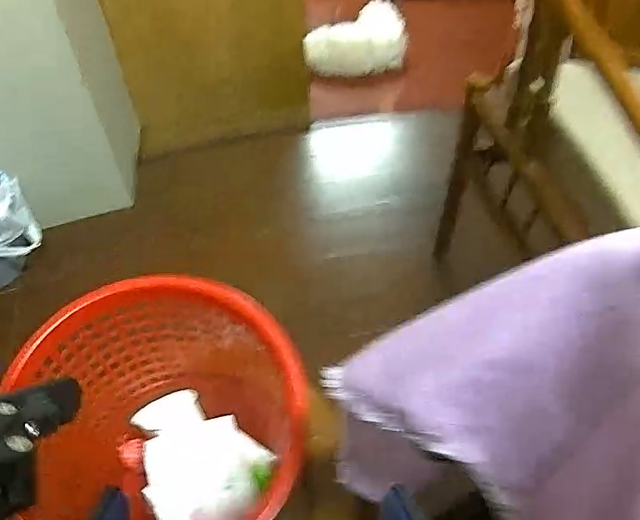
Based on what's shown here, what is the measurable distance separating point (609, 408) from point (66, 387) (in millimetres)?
177

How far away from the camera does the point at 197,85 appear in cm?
140.4

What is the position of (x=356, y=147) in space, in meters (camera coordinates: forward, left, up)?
(1.415, -0.104, 0.318)

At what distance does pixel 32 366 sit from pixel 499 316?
0.998 feet

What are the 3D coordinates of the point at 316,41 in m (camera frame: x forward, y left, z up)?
(1.935, -0.006, 0.889)

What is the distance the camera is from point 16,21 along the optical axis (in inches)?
31.01

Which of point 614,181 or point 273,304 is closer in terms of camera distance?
point 614,181

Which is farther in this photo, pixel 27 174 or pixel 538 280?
pixel 27 174

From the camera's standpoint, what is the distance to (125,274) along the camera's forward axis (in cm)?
108.0

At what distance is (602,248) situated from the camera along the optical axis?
12.6 cm

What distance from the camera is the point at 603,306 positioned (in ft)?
0.390

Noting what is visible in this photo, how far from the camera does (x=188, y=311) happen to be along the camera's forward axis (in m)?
0.354

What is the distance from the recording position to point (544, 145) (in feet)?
2.116

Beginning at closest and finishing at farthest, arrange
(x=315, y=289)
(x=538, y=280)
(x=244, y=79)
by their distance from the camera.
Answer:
(x=538, y=280) < (x=315, y=289) < (x=244, y=79)

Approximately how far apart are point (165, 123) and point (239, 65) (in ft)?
0.926

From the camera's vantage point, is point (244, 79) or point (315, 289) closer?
point (315, 289)

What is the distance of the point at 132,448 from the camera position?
38.4 centimetres

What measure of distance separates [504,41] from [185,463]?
2.516 meters

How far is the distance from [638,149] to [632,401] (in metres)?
0.617

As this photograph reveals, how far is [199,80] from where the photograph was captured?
1.395m

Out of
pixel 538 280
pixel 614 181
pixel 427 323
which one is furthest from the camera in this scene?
pixel 614 181

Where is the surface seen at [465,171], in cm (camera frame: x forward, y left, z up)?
(87.3, -25.7, 16.2)

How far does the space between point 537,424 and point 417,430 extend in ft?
0.136
